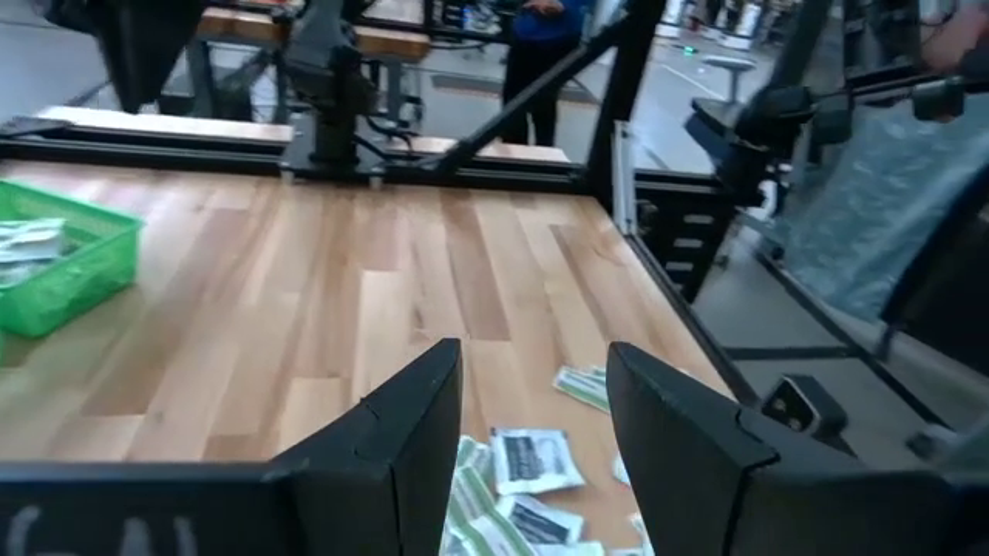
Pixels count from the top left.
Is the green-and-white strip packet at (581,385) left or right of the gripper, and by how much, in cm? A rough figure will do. right: 6 centimeters
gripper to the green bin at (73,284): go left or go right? left
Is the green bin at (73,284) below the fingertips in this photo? no
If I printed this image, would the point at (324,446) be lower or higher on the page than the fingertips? lower
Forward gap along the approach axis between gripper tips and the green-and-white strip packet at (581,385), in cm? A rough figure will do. 25 centimeters
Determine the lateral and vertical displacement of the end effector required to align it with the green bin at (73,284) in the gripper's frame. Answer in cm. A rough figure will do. left: 33 centimeters / down: 7 centimeters
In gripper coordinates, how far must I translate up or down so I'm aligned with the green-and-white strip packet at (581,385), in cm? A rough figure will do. down: 16 centimeters
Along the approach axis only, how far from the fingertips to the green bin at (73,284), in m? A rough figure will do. 0.25 meters
